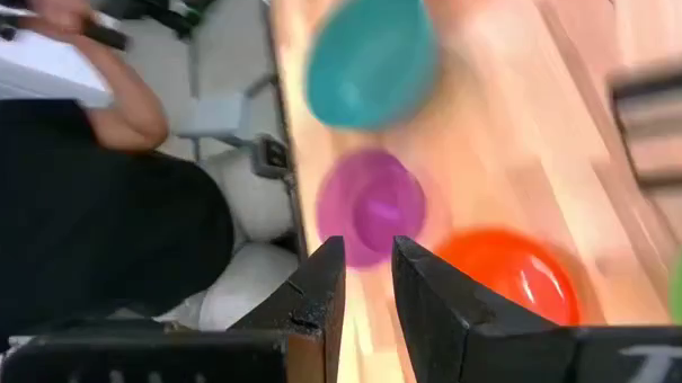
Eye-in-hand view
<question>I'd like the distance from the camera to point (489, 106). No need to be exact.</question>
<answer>About 328 millimeters.</answer>
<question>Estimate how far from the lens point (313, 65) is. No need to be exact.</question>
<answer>About 397 millimeters.</answer>
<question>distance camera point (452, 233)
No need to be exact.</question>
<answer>About 334 millimeters.</answer>
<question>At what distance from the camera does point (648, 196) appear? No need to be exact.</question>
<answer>About 247 millimeters.</answer>
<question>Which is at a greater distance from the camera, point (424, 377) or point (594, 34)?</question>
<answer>Point (594, 34).</answer>
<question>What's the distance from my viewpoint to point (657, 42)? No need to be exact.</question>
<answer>About 255 millimeters.</answer>
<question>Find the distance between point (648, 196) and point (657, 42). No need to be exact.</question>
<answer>About 109 millimeters.</answer>
